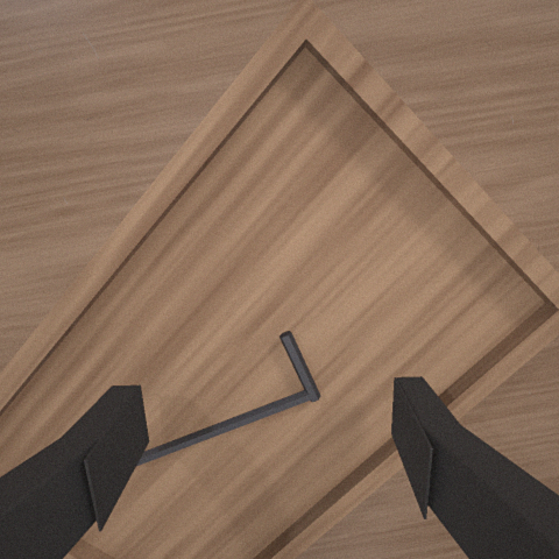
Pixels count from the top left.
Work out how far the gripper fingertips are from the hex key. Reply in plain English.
About 0.6 in.

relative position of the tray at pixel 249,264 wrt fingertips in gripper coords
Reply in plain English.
The move is 0.3 in left, 2.0 in up and 0.5 in forward.

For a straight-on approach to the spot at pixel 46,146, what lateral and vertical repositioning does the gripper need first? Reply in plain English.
Slide 2.8 in left and 3.5 in up.

